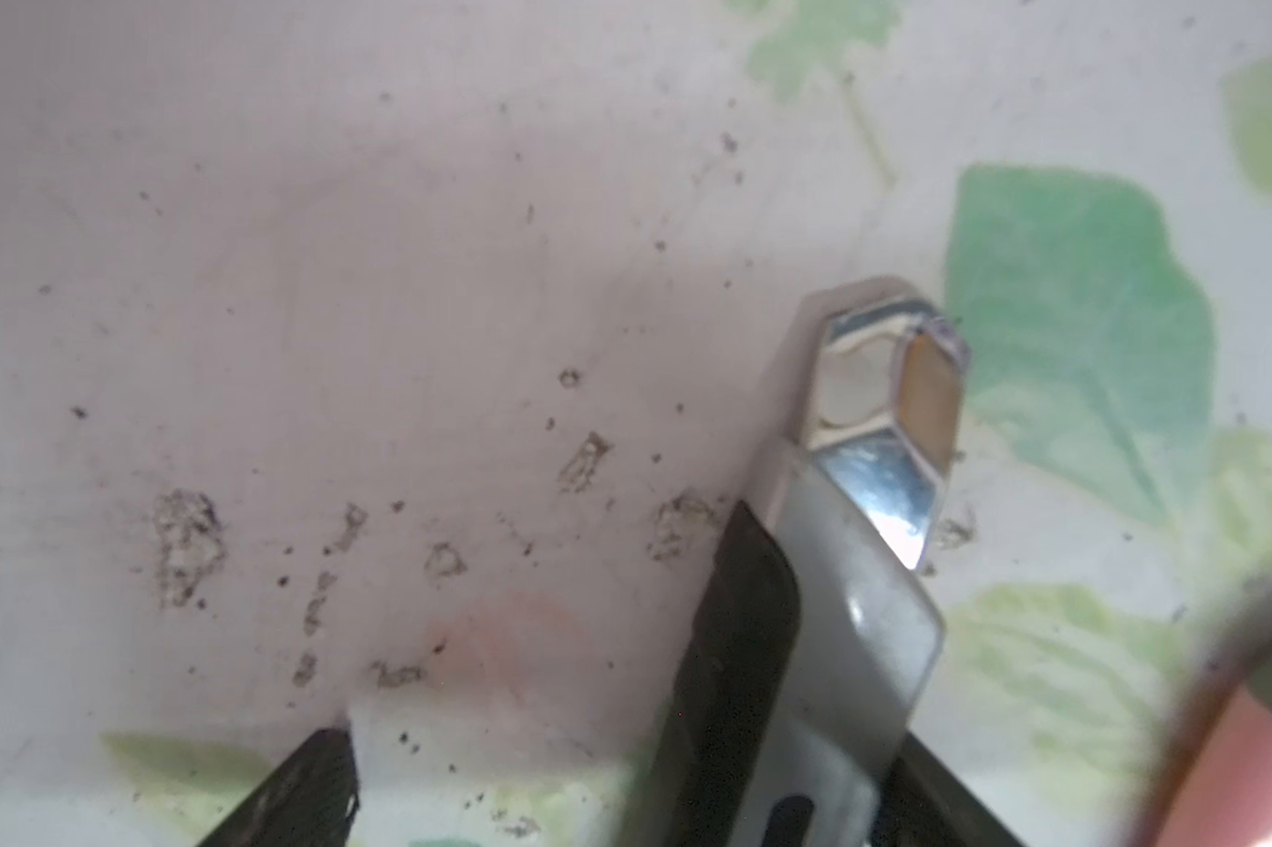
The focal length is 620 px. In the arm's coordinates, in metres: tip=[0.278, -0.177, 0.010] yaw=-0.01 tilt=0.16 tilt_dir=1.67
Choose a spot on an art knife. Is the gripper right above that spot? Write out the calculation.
Art knife: at (828, 693)
Where the gripper would land: (613, 765)
Error right in the picture ≈ 0.026 m
Error up in the picture ≈ 0.025 m
Picture right, in the arm's axes = (cos(yaw), sin(yaw)) = (cos(-0.01), sin(-0.01)) = (1.000, -0.010)
Picture up, in the arm's axes = (-sin(yaw), cos(yaw)) = (0.010, 1.000)
Move = error right * picture right + error up * picture up = 0.026 * (1.000, -0.010) + 0.025 * (0.010, 1.000) = (0.026, 0.025) m
Goal = tip + move = (0.278, -0.177) + (0.026, 0.025) = (0.304, -0.152) m
Distance to move = sqrt(0.026^2 + 0.025^2) = 0.036 m
Lined up (within 0.02 m)? 0.036 >= 0.02, so no
